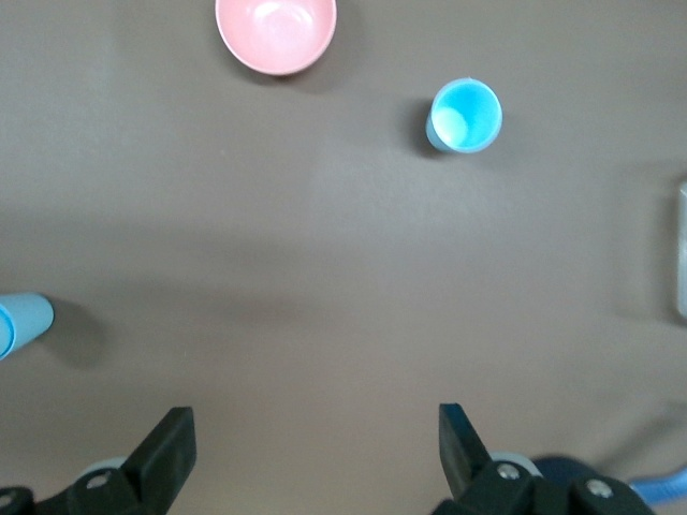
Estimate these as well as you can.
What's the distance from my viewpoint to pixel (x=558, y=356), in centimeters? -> 57.6cm
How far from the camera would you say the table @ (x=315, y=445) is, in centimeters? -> 58.7cm
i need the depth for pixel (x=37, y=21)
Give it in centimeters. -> 51.7cm
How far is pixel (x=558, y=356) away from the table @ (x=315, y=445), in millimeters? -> 364mm
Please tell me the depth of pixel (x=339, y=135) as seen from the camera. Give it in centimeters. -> 53.8cm
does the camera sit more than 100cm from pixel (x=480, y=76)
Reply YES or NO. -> NO
